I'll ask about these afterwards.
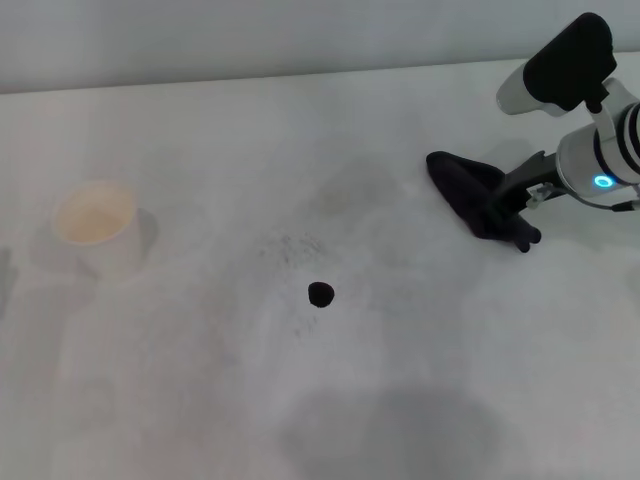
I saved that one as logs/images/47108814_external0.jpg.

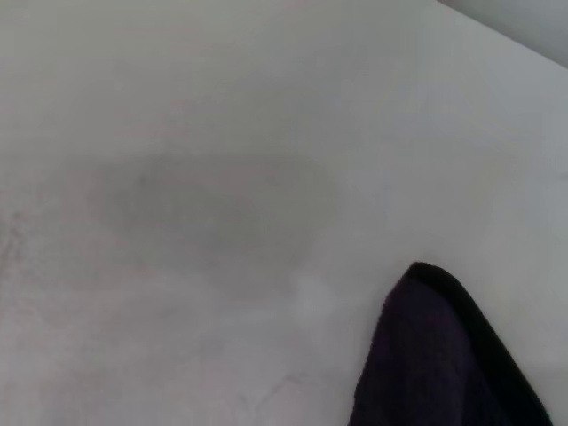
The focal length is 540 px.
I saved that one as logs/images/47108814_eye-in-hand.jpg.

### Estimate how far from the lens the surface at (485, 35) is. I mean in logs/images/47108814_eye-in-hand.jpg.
~306 mm

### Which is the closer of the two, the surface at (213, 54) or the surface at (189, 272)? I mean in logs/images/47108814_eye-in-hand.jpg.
The surface at (189, 272)

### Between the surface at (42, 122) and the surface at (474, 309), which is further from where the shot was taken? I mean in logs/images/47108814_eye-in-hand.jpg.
The surface at (42, 122)

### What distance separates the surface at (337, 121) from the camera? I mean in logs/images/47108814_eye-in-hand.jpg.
~268 mm

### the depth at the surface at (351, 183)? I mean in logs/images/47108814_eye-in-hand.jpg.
~249 mm

